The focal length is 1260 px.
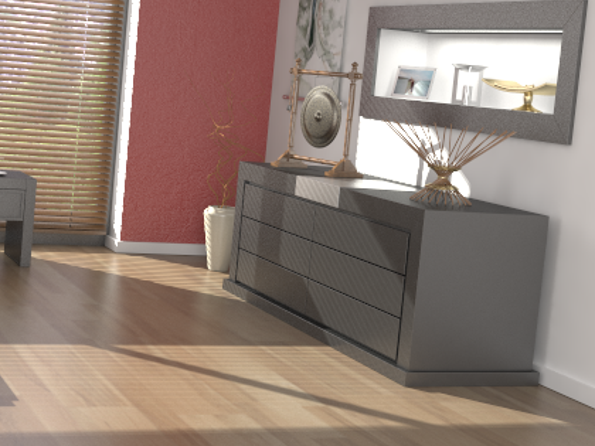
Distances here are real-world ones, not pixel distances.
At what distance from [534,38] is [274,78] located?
2.06 meters

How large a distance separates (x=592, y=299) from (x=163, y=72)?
3.04 m

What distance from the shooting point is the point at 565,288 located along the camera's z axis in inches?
177

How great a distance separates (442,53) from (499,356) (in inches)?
70.6

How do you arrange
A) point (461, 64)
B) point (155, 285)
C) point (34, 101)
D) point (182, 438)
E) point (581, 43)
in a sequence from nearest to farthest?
point (182, 438)
point (581, 43)
point (461, 64)
point (155, 285)
point (34, 101)

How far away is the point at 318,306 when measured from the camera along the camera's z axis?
5.00 meters

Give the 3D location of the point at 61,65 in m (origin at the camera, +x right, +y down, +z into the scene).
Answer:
(-1.27, -0.84, 6.65)

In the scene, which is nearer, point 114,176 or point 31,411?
point 31,411

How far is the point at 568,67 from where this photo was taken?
449 centimetres

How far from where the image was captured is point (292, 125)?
5.71 m

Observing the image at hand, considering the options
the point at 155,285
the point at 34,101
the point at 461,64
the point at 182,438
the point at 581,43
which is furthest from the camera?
the point at 34,101

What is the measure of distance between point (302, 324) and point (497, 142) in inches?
44.1

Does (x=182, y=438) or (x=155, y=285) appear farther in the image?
(x=155, y=285)

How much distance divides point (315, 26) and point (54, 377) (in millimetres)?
2986

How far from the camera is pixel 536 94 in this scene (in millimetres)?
4917

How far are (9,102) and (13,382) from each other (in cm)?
299

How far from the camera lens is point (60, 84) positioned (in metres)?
6.59

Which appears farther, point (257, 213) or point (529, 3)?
point (257, 213)

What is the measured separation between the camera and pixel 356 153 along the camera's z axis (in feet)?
19.6

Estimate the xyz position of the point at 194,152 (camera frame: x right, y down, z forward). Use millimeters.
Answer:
(-558, -385, 6782)

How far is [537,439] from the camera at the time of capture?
3840 millimetres

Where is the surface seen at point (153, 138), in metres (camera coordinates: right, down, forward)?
(-0.77, -0.46, 6.67)

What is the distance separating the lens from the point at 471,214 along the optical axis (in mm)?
4362
